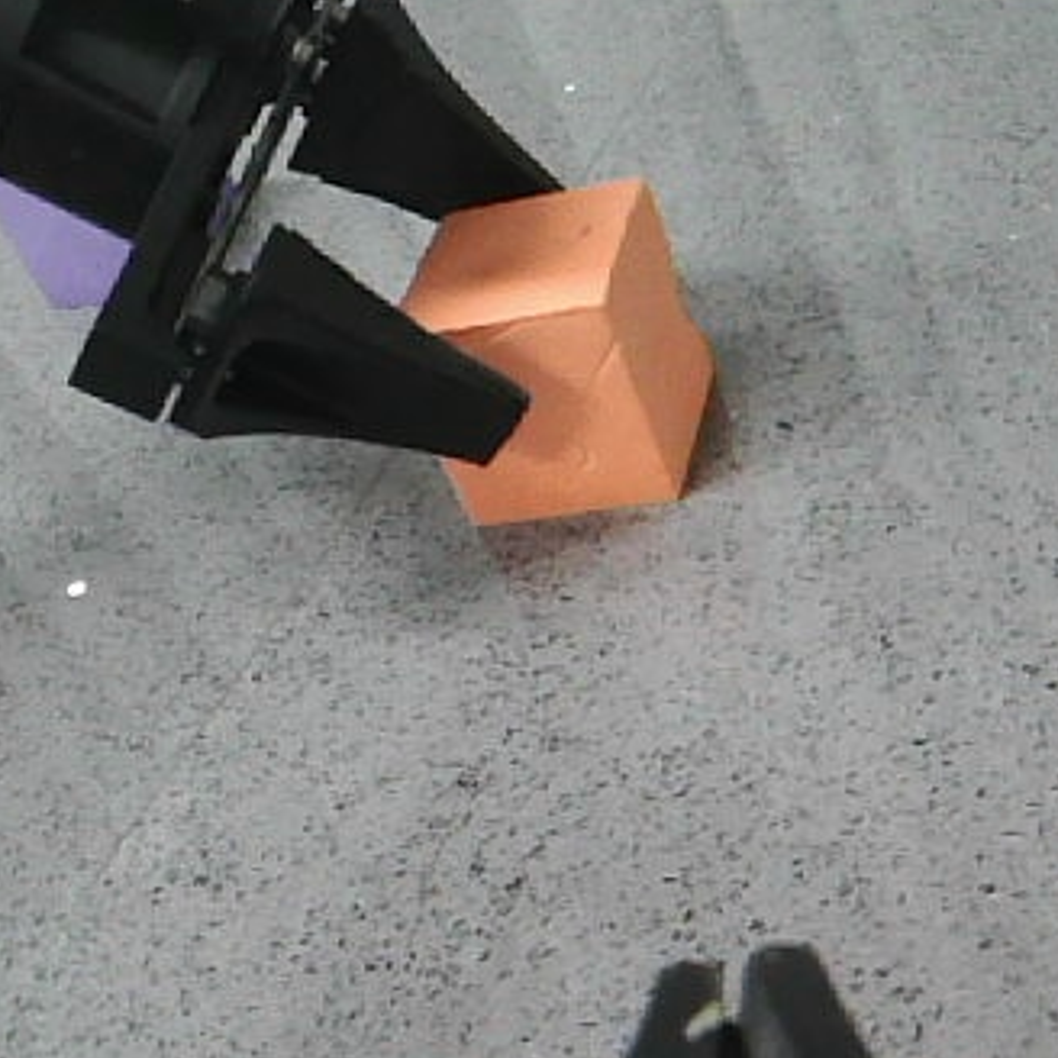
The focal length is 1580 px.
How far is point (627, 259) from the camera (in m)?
0.394
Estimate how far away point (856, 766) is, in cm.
33.1
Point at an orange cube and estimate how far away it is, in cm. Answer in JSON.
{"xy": [553, 285], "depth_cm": 38.5}
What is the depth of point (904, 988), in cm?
28.9
